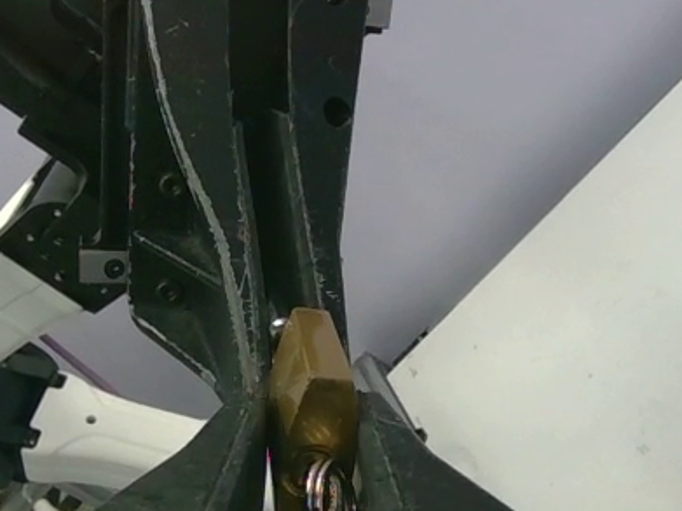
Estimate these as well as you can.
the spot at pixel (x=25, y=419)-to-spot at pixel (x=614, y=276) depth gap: 161 millimetres
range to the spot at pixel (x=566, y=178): 808 millimetres
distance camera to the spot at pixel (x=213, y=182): 174 millimetres
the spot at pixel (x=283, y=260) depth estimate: 172 millimetres
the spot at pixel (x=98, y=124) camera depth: 282 millimetres
